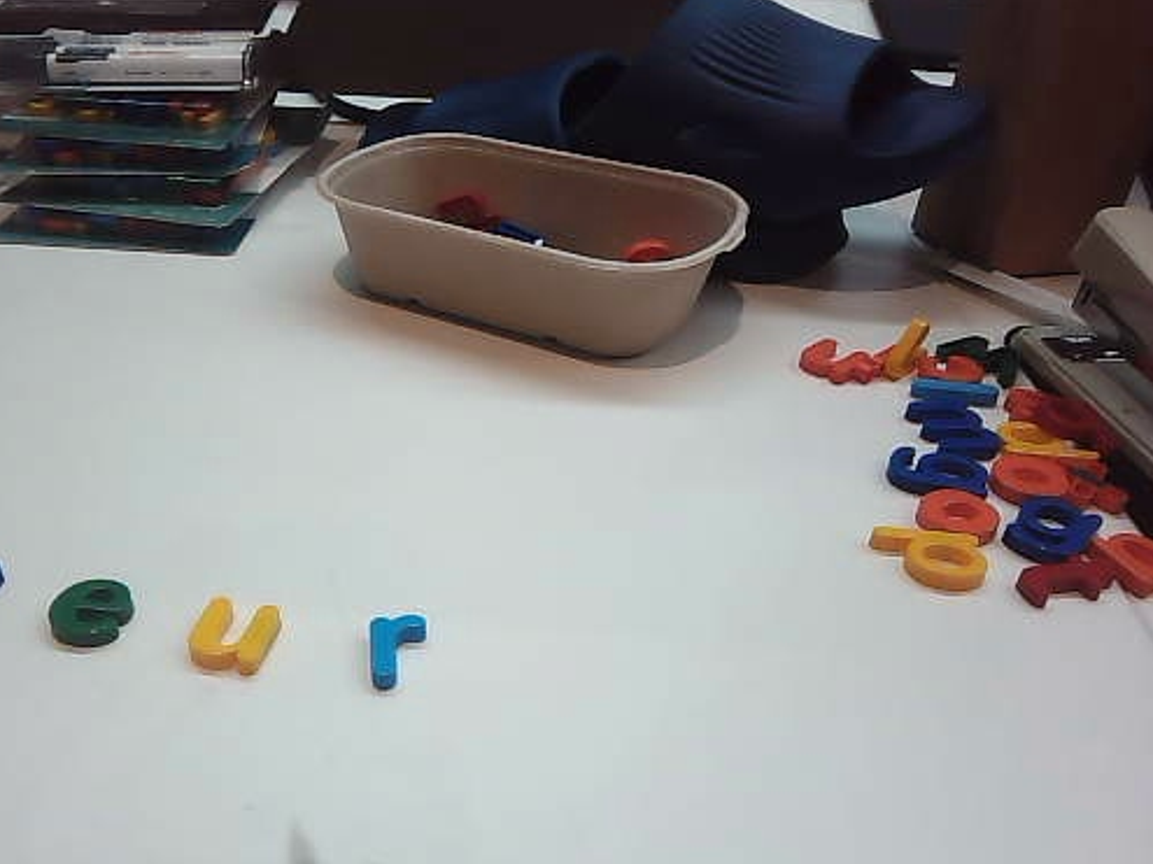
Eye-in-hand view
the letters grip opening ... 0.9 inches
